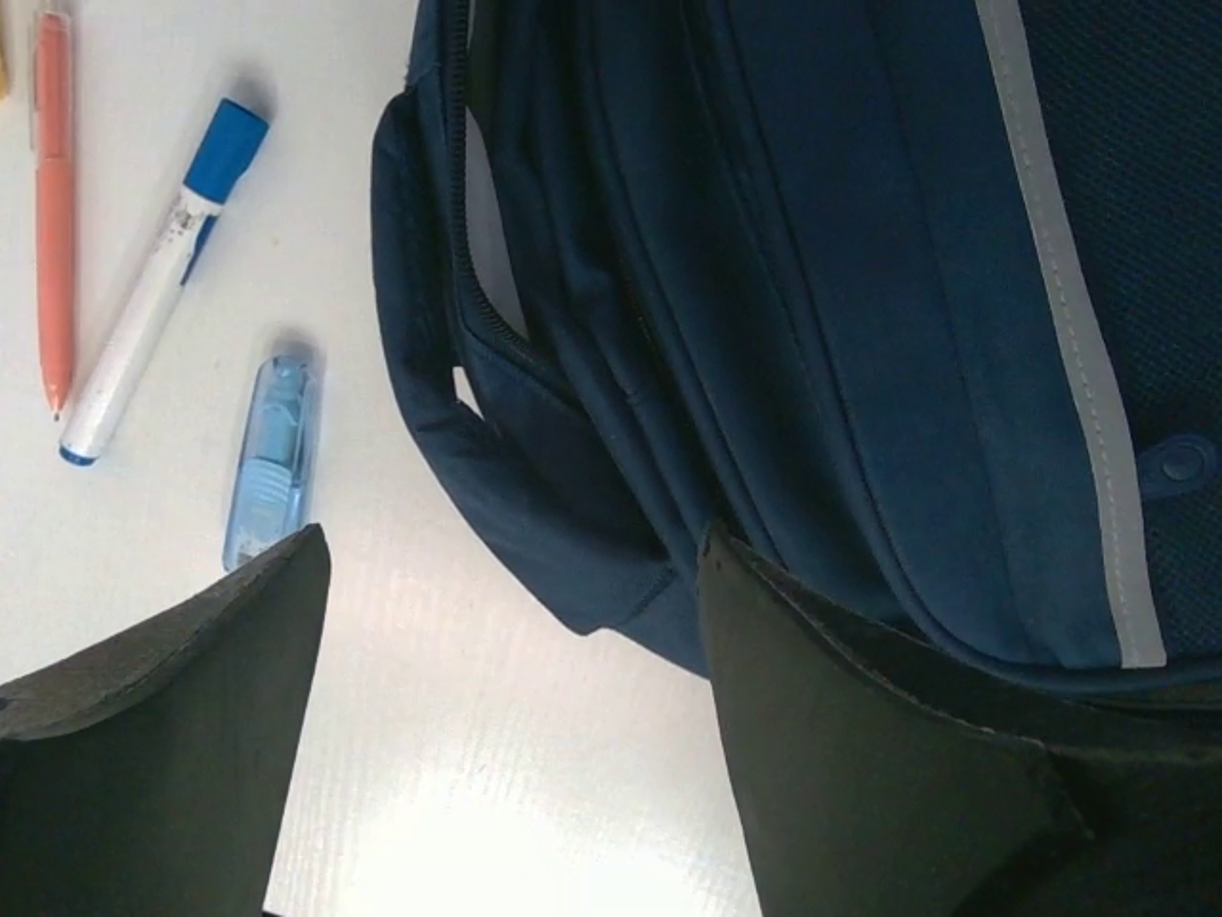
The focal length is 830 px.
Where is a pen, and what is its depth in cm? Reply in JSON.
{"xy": [233, 138], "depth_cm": 26.8}
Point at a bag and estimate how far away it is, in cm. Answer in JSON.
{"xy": [896, 314], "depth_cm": 18.5}
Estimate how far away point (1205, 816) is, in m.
0.044
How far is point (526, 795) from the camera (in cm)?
31.5
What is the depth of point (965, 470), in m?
0.191
